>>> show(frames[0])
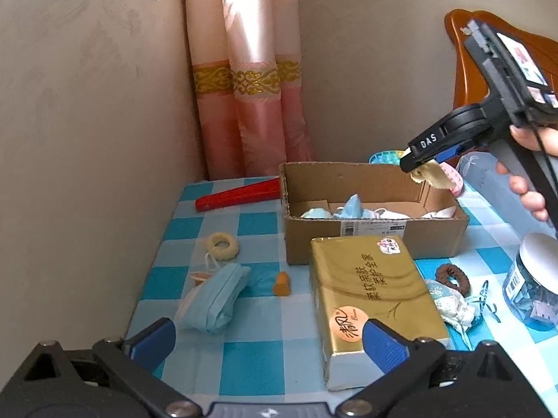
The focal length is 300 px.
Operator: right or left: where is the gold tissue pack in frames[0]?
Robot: right
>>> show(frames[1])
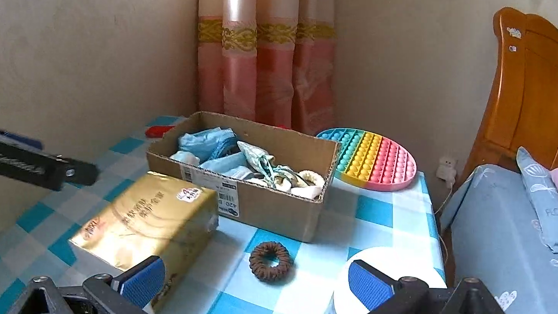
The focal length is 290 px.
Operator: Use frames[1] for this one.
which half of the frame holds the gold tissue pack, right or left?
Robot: left
